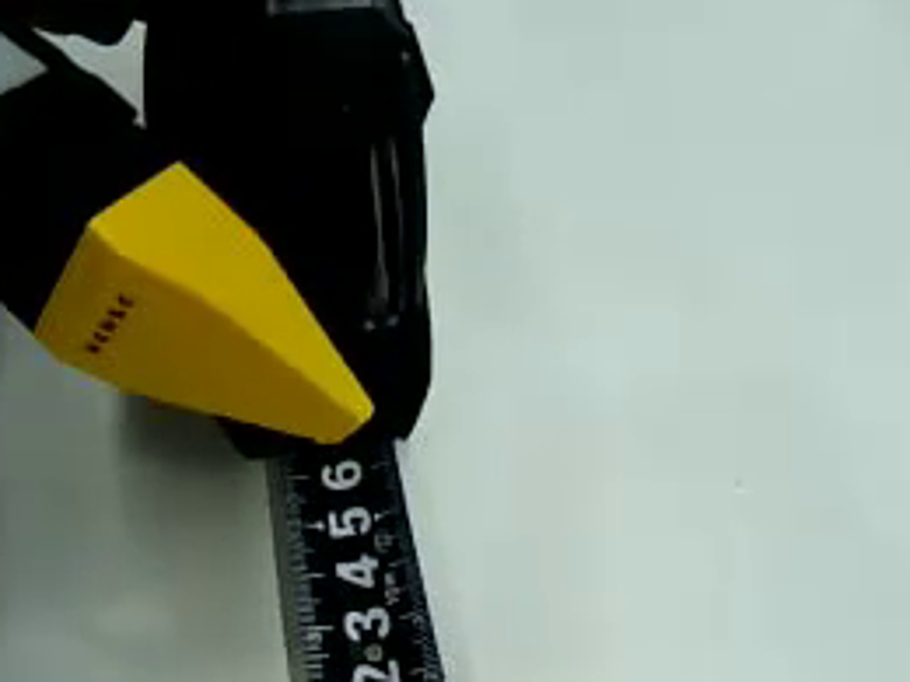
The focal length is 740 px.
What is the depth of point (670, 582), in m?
0.136
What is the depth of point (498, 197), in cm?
18.8
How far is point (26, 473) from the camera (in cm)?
15.4
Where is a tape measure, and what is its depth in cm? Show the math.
Pixel: (355, 596)
Edge pixels: (288, 639), (429, 608)
Size in pixels = sqrt((429 - 288)^2 + (639 - 608)^2) = 144 px
Physical size ≈ 2.4 cm
Depth = focal length * physical size / size in pixels = 740 * 2.4 / 144 = 12.3 cm
